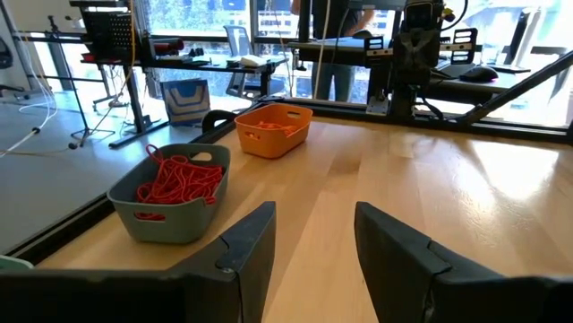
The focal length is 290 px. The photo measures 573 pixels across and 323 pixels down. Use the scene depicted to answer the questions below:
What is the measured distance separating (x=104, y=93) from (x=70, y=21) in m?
0.985

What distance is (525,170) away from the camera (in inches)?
19.67

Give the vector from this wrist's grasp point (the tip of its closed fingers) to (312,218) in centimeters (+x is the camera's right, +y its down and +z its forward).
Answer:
(1.9, 4.9, 25.9)

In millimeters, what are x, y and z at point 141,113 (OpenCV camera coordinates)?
(-1416, -488, 2759)

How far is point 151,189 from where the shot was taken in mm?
363

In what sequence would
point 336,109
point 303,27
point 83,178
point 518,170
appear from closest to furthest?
point 518,170 < point 336,109 < point 303,27 < point 83,178

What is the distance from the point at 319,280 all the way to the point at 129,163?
7.782 ft

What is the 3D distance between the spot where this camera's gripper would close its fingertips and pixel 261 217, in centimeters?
2.8

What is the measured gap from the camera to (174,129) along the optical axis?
2.965m

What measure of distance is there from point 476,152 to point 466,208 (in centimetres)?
23.3

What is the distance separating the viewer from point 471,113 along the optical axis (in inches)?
25.73

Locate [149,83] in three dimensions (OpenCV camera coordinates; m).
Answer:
(-1.551, -0.892, 3.194)

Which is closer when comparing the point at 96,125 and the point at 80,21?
the point at 80,21

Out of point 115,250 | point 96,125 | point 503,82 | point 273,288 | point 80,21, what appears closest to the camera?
point 273,288

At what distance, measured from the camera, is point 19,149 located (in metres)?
2.469

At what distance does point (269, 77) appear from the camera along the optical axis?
203.7cm

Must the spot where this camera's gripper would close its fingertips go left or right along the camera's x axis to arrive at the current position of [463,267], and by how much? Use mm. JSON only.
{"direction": "right", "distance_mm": 27}

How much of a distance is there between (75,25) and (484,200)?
10.975 ft

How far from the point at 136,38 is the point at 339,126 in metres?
1.946

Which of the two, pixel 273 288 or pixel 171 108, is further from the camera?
pixel 171 108

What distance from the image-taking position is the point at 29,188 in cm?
192.2

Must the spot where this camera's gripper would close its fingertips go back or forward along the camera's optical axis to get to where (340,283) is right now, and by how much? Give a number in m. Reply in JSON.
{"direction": "forward", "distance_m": 0.168}

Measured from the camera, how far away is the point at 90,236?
12.92 inches

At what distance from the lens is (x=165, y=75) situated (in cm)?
307.7

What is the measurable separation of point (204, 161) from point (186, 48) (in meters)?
2.329

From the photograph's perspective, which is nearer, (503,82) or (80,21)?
(503,82)

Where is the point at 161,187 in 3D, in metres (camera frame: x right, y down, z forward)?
(-0.161, 0.028, 0.365)
